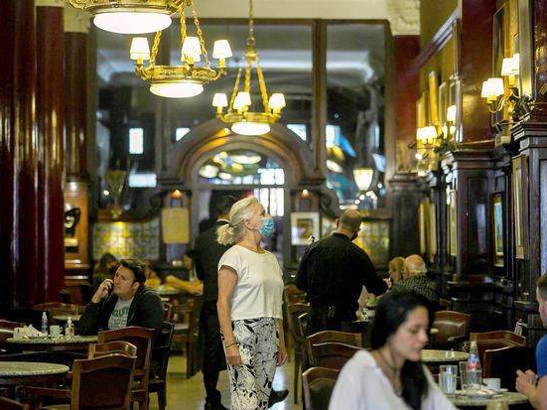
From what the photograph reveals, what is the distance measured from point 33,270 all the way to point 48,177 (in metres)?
1.78

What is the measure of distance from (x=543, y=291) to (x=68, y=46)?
13.9 m

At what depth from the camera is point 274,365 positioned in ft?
19.5

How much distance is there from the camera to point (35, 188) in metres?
12.8

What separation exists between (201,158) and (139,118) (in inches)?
49.7

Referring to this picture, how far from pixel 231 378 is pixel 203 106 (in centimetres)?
1197

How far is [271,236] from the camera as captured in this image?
1839cm

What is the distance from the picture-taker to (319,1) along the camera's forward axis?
17791 millimetres

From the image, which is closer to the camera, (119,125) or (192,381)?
(192,381)

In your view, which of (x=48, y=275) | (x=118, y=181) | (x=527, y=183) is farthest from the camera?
(x=118, y=181)

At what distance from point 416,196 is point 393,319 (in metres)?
13.8

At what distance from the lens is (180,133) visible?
17499 mm

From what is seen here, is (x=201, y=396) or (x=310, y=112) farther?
(x=310, y=112)

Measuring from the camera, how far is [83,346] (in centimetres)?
790

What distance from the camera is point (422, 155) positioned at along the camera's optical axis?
15.4 metres

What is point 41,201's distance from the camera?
13748 mm

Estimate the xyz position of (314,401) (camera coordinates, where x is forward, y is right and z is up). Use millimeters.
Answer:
(4788, 189, -914)

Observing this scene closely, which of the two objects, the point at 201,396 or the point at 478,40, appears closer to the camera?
the point at 201,396

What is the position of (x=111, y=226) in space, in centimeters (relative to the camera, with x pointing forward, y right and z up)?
(1749, -276, -37)

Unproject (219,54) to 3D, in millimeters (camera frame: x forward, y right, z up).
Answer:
(11619, -606, 1705)

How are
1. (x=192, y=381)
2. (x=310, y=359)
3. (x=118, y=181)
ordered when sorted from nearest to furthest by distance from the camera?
(x=310, y=359) → (x=192, y=381) → (x=118, y=181)

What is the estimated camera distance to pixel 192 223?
17.3m

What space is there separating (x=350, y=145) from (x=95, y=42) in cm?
475
